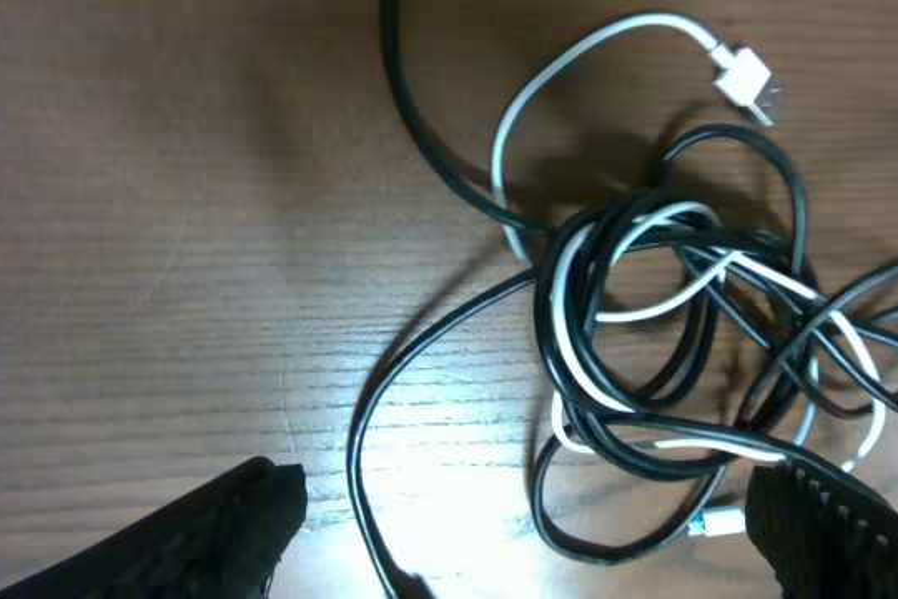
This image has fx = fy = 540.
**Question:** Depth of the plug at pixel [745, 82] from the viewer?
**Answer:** 18.1 cm

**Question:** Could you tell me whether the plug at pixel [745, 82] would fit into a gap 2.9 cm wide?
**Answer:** yes

